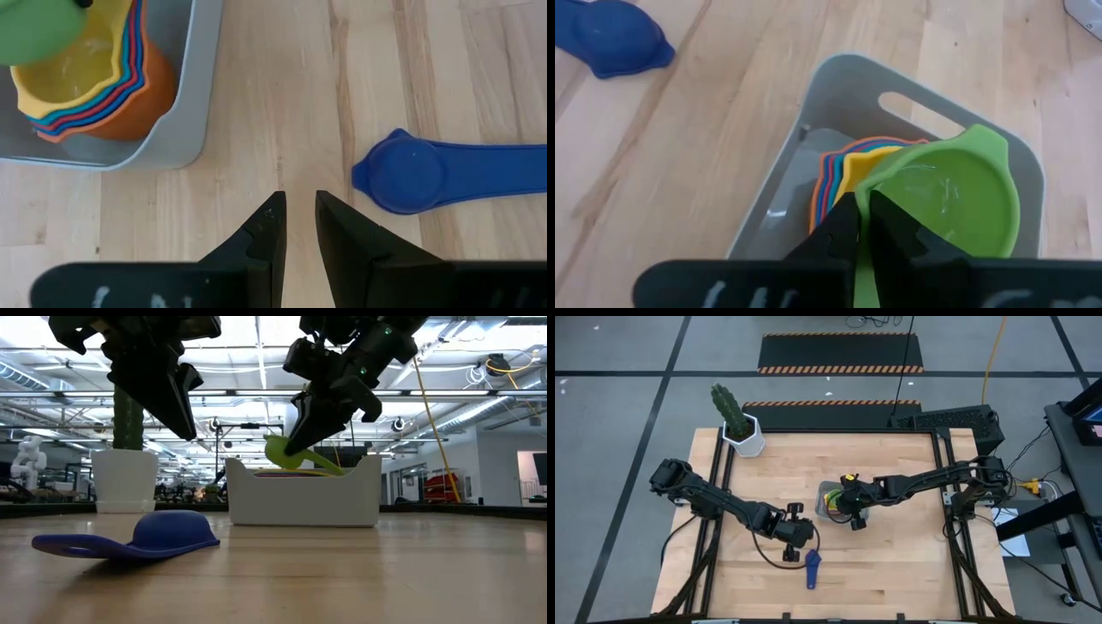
Q1. For alignment with the blue cup at pixel (410, 171), is a left correction of the hand required? Reply YES or NO.
A1. NO

Q2. how far away is the blue cup at pixel (410, 171) from the camera in this shot
A2. Roughly 16.7 cm from the viewpoint.

